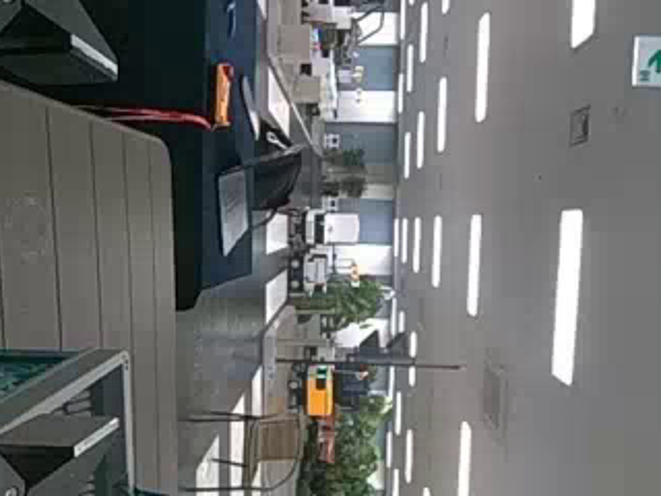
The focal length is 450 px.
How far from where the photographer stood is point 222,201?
120.6cm

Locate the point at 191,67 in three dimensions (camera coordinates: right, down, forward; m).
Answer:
(-0.342, -0.444, 1.105)

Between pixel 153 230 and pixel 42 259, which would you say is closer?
pixel 42 259

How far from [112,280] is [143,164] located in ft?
0.670

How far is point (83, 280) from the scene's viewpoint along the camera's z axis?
577 millimetres

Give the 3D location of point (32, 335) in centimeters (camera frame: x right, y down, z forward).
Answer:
(-32.3, 9.5, 48.5)

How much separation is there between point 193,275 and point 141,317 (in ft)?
1.257

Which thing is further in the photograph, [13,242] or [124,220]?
[124,220]

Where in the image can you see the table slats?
[73,207]

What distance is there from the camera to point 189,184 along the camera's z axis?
1082 millimetres

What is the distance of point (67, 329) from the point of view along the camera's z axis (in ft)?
1.783

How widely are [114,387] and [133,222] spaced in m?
0.385

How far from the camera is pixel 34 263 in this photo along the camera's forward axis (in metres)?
0.491

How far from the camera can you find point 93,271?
600 mm

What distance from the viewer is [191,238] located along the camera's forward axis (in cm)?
109.4

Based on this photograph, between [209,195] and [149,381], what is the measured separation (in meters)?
0.517

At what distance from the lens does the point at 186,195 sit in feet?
3.554
